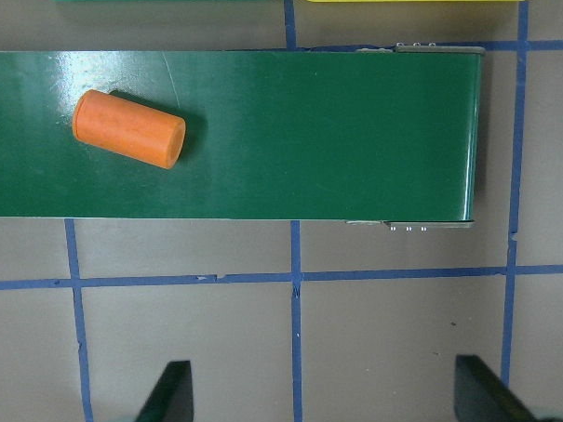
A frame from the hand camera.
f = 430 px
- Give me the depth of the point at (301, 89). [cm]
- I'd estimate 38.6 centimetres.
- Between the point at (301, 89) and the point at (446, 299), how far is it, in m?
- Looks like 0.286 metres.
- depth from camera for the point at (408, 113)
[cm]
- I'd say 38.8 centimetres.
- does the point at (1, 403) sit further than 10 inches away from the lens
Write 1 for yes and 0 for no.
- 1
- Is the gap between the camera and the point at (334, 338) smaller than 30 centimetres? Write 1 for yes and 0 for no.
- 0
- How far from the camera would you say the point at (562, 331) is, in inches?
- The point at (562, 331) sits about 19.3 inches away.
